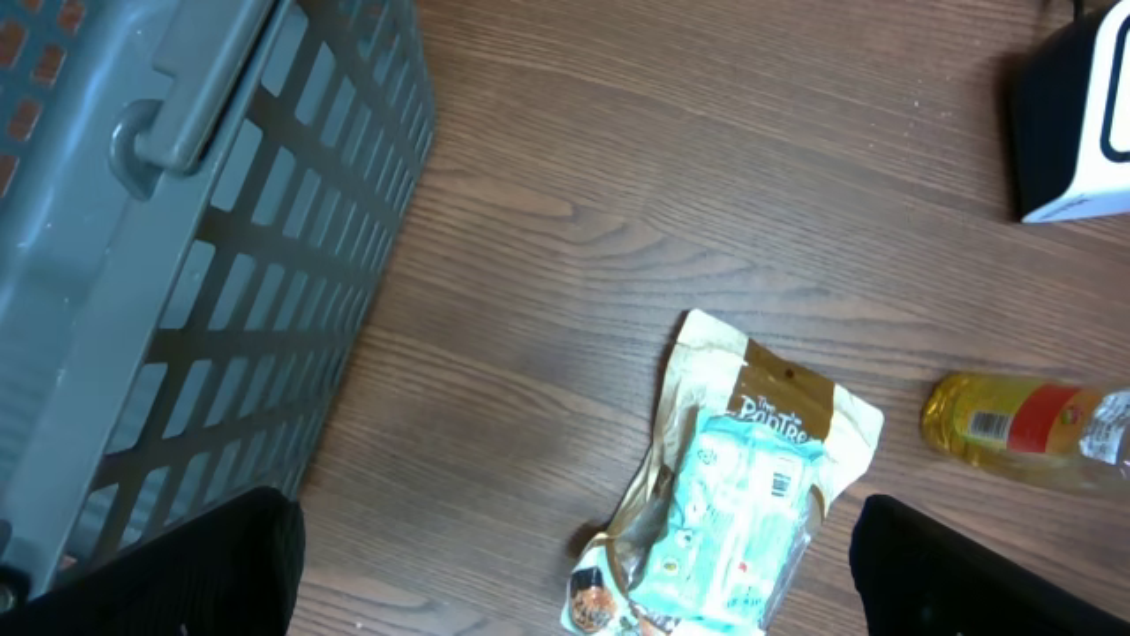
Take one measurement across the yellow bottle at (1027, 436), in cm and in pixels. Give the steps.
Real span ≈ 6.1 cm
Edge pixels: (1022, 481), (1034, 378)
Apparent span = √((1034 − 1022)² + (481 − 378)²) = 104 px
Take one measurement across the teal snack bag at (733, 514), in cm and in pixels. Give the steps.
Real span ≈ 11.0 cm
Edge pixels: (640, 473), (806, 547)
Apparent span = √((806 − 640)² + (547 − 473)²) = 182 px
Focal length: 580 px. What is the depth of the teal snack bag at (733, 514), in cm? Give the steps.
Distance = focal length × real span / apparent span = 580 × 11.0 / 182 = 35.1 cm
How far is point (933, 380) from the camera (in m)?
0.40
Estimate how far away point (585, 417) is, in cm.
39.2
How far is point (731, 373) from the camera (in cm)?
36.7
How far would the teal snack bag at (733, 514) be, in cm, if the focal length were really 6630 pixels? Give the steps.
Distance = focal length × real span / apparent span = 6630 × 11.0 / 182 = 400.7 cm
